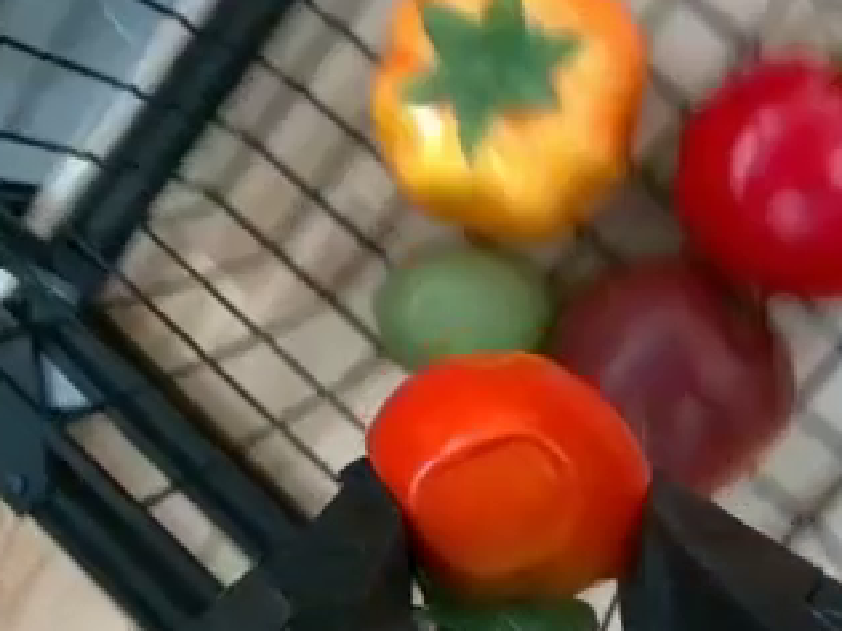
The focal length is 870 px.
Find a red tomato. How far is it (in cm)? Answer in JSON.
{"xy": [816, 155], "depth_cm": 20.3}
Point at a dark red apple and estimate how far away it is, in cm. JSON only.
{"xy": [662, 339], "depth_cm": 22.2}
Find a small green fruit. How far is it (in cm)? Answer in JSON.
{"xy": [462, 302], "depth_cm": 25.0}
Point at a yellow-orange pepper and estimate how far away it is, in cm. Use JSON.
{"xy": [515, 65], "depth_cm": 21.8}
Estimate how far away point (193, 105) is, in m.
0.293
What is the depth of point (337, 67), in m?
0.298
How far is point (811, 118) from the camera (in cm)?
20.3
